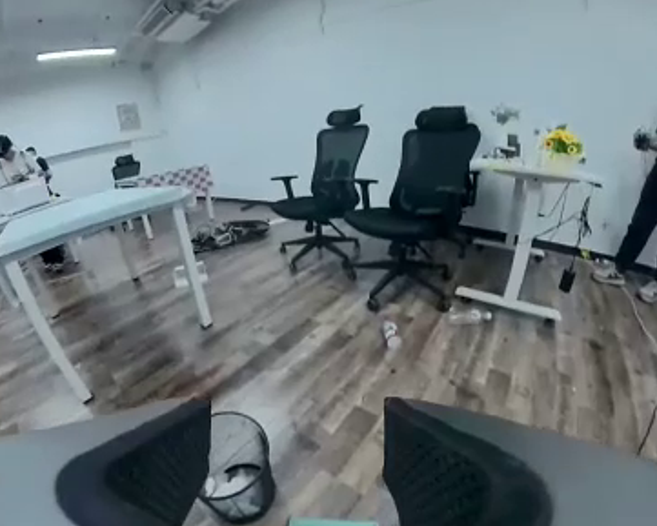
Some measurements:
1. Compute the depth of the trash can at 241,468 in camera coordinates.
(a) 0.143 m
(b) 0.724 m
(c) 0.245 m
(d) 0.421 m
(b) 0.724 m
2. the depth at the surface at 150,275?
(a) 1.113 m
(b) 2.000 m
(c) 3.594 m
(b) 2.000 m
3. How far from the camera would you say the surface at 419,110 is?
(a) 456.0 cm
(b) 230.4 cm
(b) 230.4 cm
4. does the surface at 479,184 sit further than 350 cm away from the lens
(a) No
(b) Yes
(a) No
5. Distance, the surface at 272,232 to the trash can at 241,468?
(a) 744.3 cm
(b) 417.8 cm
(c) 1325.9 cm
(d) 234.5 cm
(d) 234.5 cm
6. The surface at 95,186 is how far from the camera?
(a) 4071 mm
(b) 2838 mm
(a) 4071 mm
